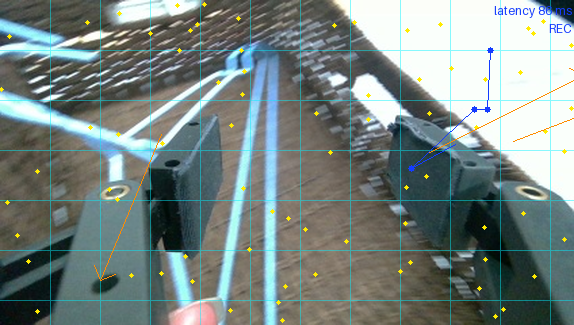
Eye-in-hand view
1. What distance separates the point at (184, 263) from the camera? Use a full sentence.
The point at (184, 263) appears at a camera distance of 0.220 m.
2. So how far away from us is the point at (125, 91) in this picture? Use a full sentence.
Relative to the camera, the point at (125, 91) sits at a depth of 0.305 m.
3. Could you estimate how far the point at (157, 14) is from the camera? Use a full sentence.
The point at (157, 14) is at a depth of 0.282 m.
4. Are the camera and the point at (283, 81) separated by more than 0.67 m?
no
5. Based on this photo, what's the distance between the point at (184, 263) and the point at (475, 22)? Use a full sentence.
The estimated distance from the point at (475, 22) to the point at (184, 263) is 0.571 m.
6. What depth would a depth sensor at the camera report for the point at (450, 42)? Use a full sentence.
The point at (450, 42) lies at roughly 0.445 m from the camera.
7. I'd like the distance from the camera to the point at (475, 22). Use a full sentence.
Measured from the camera, the point at (475, 22) is 0.491 m away.
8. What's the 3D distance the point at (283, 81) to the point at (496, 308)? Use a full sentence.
distance from the point at (283, 81) to the point at (496, 308) is roughly 0.307 m
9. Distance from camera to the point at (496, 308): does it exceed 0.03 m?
yes
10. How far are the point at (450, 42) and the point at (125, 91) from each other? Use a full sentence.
The distance from the point at (450, 42) to the point at (125, 91) is 0.454 m.
